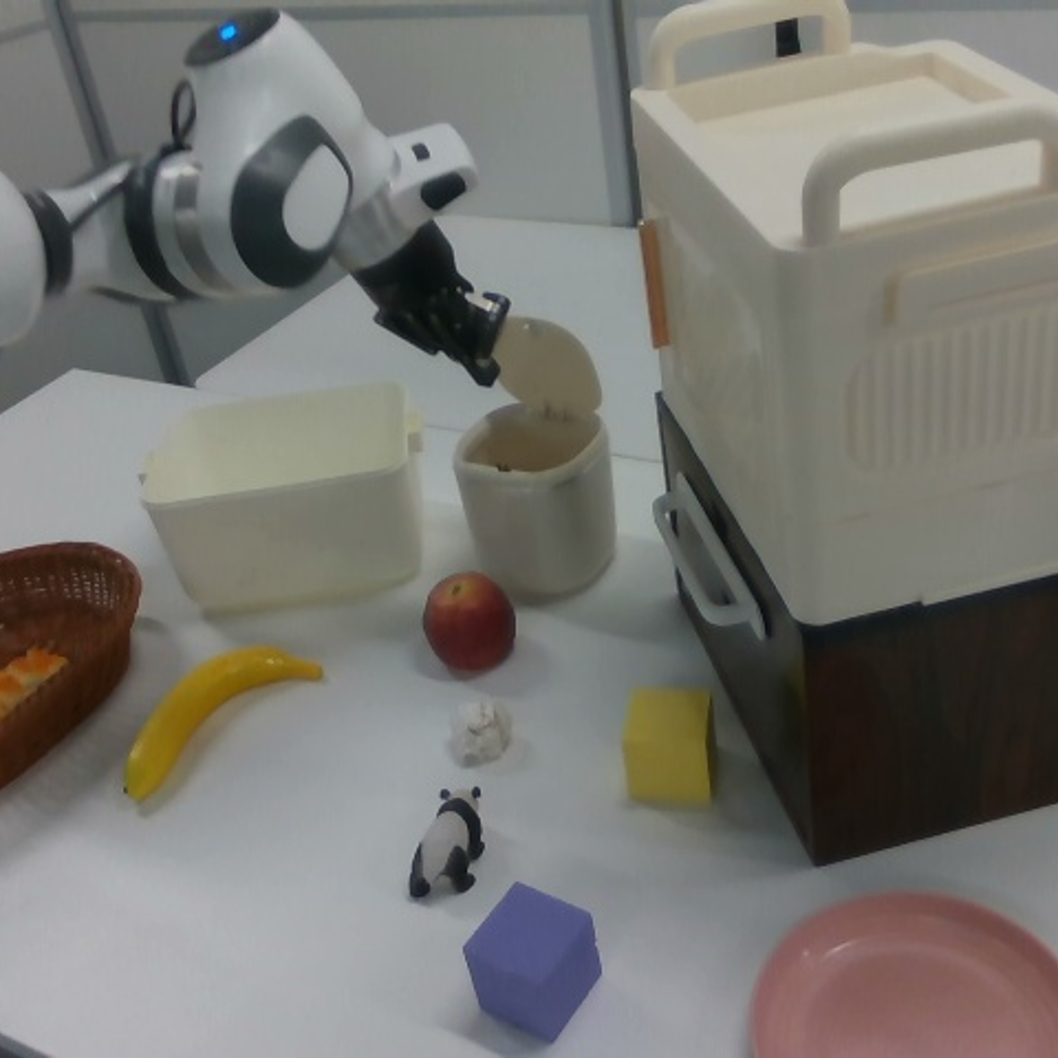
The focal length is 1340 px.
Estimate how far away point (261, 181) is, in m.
0.823
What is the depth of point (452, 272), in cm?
100.8
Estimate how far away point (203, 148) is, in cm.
83.5
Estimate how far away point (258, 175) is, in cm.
82.4
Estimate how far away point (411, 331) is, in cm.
108.5
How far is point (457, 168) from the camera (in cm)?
94.0
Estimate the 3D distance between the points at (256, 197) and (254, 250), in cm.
3.2
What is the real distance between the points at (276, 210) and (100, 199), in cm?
13.0
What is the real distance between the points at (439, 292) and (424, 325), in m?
0.056
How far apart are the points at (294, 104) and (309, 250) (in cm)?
9.4
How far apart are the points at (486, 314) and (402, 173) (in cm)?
13.3
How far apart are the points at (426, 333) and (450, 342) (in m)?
0.021
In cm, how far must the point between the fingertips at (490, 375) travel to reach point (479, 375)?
1.9
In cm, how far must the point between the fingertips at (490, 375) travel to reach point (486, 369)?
2.3
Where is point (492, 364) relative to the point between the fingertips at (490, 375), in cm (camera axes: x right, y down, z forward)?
0.3, -0.7, -2.2
